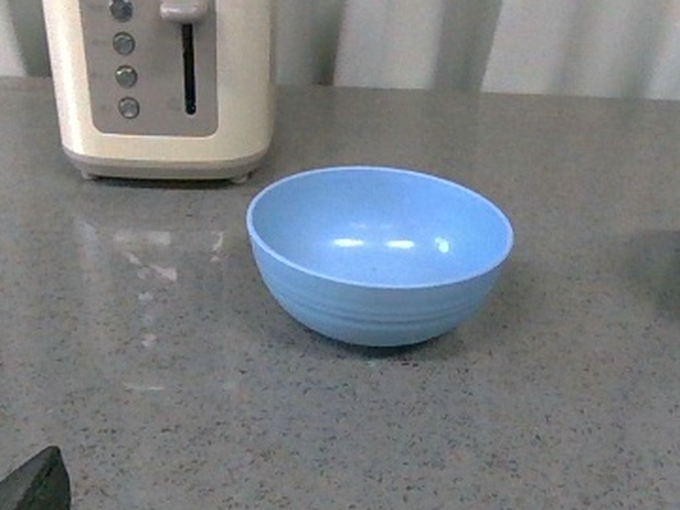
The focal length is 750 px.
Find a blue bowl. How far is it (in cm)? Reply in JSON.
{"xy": [377, 258], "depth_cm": 44.5}
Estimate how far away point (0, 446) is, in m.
0.312
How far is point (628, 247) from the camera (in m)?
0.488
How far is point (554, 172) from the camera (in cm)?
60.2
